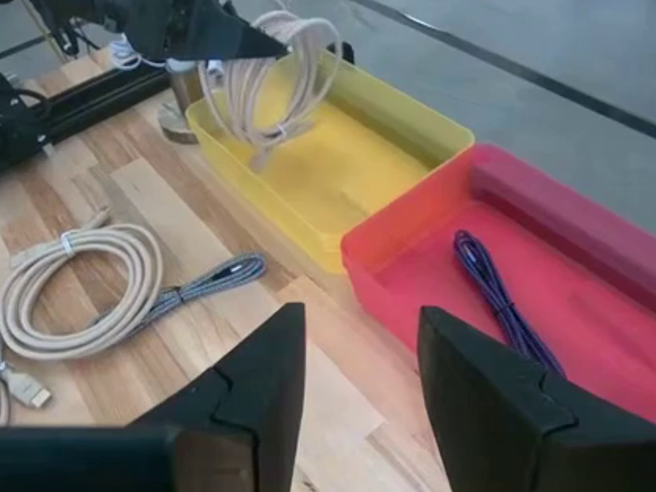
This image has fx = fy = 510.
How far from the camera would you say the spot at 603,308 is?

~427 mm

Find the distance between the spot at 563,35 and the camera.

~2254 mm

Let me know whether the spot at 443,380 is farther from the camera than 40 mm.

yes

